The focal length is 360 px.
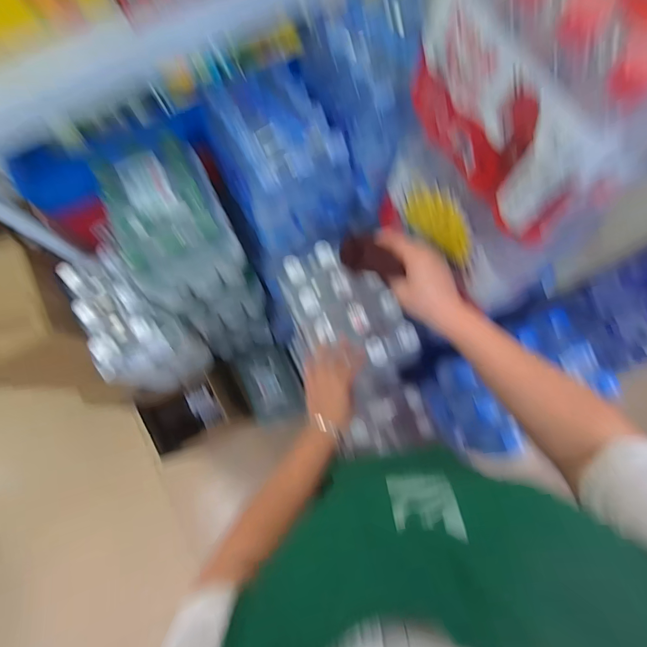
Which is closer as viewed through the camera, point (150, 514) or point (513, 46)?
point (513, 46)

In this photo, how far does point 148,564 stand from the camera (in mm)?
1633

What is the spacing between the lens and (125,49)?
0.602 metres

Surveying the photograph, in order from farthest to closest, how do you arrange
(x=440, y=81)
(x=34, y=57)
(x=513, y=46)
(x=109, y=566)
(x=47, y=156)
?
(x=109, y=566)
(x=47, y=156)
(x=34, y=57)
(x=440, y=81)
(x=513, y=46)

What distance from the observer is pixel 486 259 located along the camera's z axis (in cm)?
46.6

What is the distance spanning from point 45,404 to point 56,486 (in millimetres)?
379

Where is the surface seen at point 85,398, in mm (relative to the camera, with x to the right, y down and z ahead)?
(-1008, 318, 1510)

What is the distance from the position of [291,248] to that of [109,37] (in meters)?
0.451

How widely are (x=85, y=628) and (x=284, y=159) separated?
201.7 centimetres

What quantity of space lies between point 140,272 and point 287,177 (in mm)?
287

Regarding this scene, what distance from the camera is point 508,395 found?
0.380m

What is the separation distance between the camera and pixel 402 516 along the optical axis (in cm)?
23.6

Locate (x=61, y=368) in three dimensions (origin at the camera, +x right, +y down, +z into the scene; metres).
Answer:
(-1.041, 0.179, 1.417)

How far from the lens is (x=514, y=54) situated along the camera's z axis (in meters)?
0.296

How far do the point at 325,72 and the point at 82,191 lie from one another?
23.36 inches

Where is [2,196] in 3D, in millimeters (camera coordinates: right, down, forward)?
(-542, -213, 600)

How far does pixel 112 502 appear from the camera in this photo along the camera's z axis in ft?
5.341

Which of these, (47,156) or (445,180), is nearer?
(445,180)

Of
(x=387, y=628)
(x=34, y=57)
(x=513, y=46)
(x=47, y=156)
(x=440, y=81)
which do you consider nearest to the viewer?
(x=387, y=628)

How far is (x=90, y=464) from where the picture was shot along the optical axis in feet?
5.237

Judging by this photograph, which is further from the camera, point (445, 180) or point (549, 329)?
point (549, 329)

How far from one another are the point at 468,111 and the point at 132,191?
49.6 centimetres

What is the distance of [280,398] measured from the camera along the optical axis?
1.193 metres
